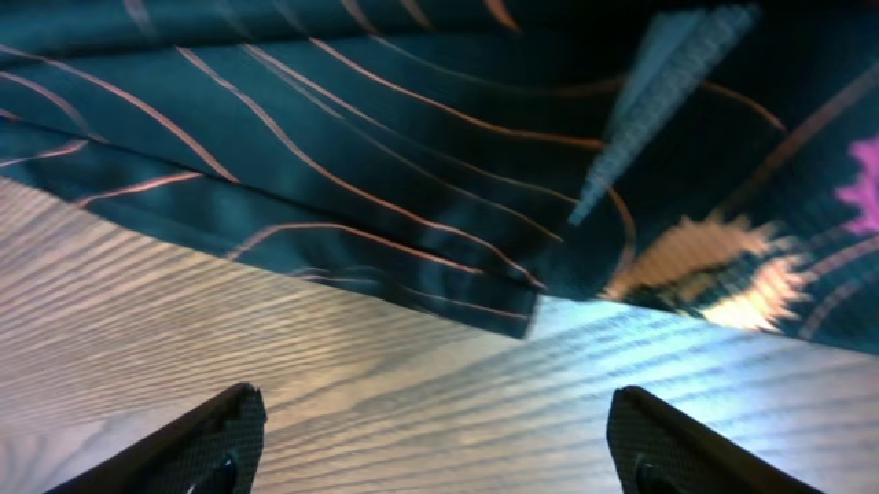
If you want to line up with the patterned fabric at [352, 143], is it a left or a right move? Reply in plain English.
From the hand's current position, the patterned fabric is to the left.

Robot self-check: advance 0.01 m in gripper direction; still short of the patterned fabric? Yes or no?
Yes.

